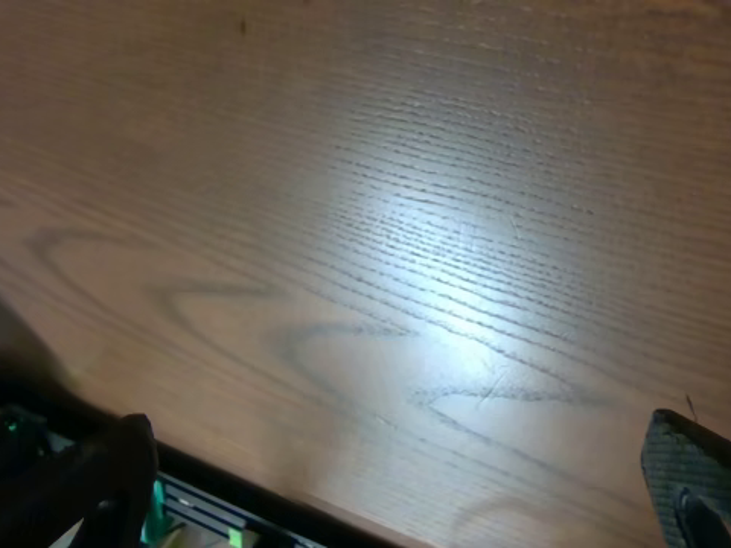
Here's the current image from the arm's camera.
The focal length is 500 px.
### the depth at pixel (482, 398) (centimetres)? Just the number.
28.5

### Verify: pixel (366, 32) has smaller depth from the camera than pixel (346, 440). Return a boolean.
True

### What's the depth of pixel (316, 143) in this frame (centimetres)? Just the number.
25.3

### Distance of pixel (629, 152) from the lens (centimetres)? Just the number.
19.8

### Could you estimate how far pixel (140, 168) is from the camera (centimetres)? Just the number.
30.6

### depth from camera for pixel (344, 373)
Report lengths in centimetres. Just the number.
31.8

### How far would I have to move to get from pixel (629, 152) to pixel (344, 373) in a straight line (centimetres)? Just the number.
20.6

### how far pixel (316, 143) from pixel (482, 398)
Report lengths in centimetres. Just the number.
17.0

